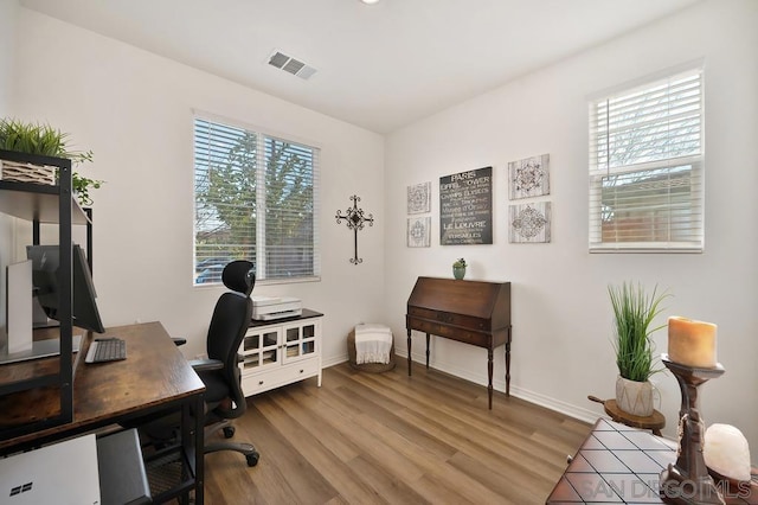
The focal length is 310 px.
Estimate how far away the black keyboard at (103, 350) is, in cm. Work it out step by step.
Endpoints: (86, 352), (126, 349)
True size ≈ 19.9 cm
Apparent size = √((126 − 86)² + (352 − 349)²) = 40 px
Distance from the camera = focal length × true size ÷ apparent size = 310 × 19.9 ÷ 40 = 154.2 cm
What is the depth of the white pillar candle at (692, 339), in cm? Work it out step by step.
Endpoints: (692, 319), (692, 366)
True size ≈ 14.2 cm
Apparent size = 366 − 319 = 47 px
Distance from the camera = focal length × true size ÷ apparent size = 310 × 14.2 ÷ 47 = 93.7 cm
